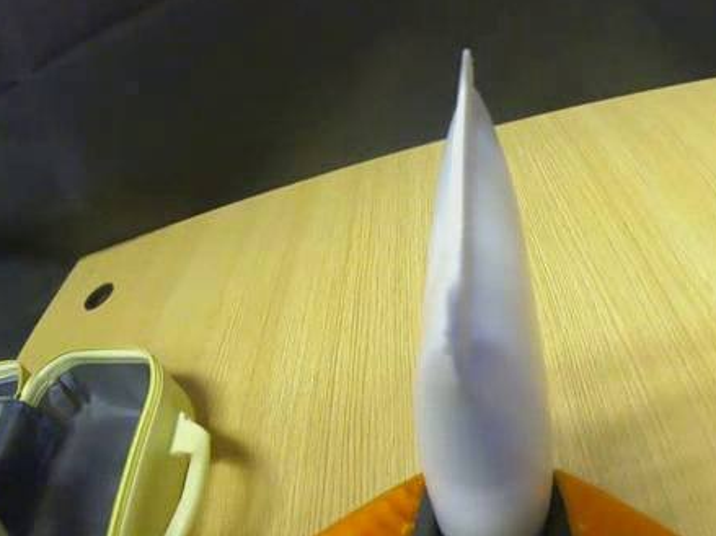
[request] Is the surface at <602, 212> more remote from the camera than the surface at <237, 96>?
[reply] no
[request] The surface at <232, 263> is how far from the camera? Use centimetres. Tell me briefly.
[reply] 57.4 cm or so.
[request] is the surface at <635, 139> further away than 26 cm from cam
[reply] yes
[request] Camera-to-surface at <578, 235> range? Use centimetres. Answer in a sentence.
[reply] I'd say 39.5 cm.
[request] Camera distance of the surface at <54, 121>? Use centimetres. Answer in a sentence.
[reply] It's 55.1 cm away.
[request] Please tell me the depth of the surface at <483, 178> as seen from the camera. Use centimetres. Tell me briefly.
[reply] 12.4 cm from the camera.
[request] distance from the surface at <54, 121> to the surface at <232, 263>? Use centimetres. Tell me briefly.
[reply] Straight line: 31.6 cm.
